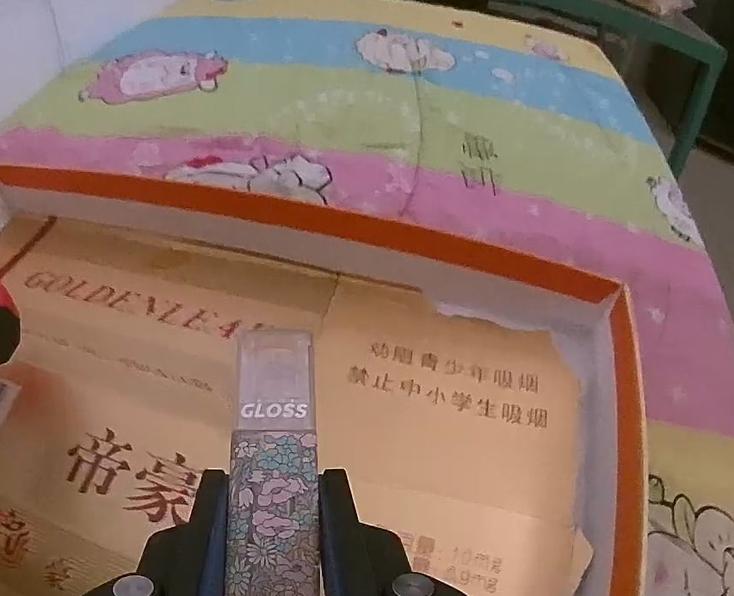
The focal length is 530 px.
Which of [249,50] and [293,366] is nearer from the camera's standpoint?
[293,366]

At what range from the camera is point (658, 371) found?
20.7 cm

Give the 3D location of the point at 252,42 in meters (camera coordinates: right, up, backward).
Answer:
(-0.091, 0.225, -0.417)

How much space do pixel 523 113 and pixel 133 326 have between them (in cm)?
30.0

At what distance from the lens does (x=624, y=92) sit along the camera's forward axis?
0.435m

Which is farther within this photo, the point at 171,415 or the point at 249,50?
the point at 249,50

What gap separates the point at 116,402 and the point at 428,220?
0.163 m

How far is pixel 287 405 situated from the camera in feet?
0.388

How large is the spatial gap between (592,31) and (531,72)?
1.251 meters

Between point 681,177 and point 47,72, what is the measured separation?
1.652 m

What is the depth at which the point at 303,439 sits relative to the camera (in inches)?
4.45

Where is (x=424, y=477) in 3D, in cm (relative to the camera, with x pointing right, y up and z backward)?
(1.9, -5.6, -16.0)

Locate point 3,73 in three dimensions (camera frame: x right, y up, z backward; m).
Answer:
(-0.277, 0.190, -0.323)

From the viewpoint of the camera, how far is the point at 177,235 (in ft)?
0.731

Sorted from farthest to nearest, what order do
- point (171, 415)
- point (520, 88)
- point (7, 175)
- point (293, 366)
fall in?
1. point (520, 88)
2. point (7, 175)
3. point (171, 415)
4. point (293, 366)

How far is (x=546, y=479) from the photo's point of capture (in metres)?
0.163

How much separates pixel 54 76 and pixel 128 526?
0.425m

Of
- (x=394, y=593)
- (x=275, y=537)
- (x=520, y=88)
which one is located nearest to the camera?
(x=394, y=593)

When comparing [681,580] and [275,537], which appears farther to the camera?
[681,580]

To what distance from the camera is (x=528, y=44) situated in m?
0.484

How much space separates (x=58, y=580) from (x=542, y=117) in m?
0.388

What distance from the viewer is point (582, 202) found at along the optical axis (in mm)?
285

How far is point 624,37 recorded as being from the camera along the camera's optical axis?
1.602 m
